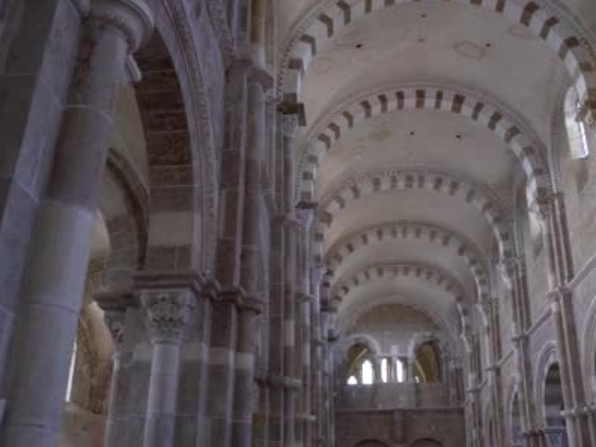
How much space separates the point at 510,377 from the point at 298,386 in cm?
1161

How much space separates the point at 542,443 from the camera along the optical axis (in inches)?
742

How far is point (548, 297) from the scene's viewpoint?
16402 millimetres

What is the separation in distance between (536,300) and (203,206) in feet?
46.2

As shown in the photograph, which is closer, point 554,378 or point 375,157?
point 554,378

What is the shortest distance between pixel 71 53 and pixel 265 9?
25.4ft

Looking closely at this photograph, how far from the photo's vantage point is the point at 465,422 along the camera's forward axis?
31.4 meters

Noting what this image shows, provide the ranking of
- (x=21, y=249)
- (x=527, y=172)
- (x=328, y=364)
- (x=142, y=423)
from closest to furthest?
(x=21, y=249) < (x=142, y=423) < (x=527, y=172) < (x=328, y=364)

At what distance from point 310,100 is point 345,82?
1.02 metres

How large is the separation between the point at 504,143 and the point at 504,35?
4.46m

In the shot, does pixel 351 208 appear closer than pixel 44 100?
No

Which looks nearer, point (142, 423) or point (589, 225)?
point (142, 423)

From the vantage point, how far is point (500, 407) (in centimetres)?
2348

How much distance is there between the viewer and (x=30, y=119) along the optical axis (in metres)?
3.83

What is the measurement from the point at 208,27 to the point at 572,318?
37.1 ft

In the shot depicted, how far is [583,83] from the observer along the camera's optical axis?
13282 mm

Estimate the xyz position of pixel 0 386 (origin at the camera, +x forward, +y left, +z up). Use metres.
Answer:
(3.57, 1.48, -0.81)

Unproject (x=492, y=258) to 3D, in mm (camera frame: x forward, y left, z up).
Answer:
(24944, -7132, -1267)

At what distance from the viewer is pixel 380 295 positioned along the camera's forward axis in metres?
34.4

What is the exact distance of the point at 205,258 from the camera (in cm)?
785

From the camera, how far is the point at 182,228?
24.8ft

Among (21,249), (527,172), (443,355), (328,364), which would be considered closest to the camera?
(21,249)

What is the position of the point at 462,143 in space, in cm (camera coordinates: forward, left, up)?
(2115, -510, 247)
